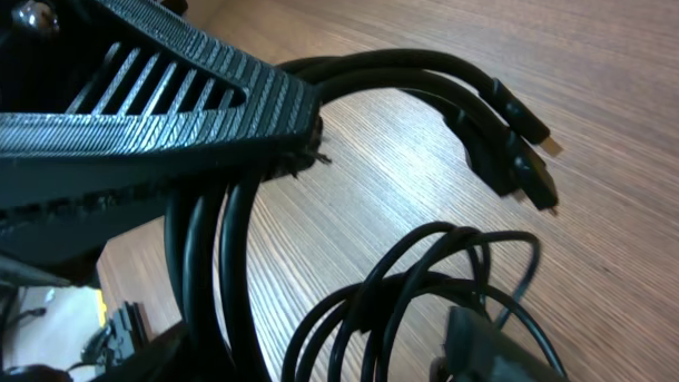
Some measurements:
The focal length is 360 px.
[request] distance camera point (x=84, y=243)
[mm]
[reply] Its depth is about 91 mm.
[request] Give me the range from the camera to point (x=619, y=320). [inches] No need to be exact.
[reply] 10 in or so.
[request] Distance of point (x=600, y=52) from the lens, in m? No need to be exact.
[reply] About 0.32 m.
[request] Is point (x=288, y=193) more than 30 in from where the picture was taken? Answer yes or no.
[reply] No
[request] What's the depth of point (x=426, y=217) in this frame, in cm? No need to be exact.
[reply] Looks like 34 cm.
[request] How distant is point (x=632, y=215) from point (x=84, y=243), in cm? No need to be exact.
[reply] That's roughly 33 cm.
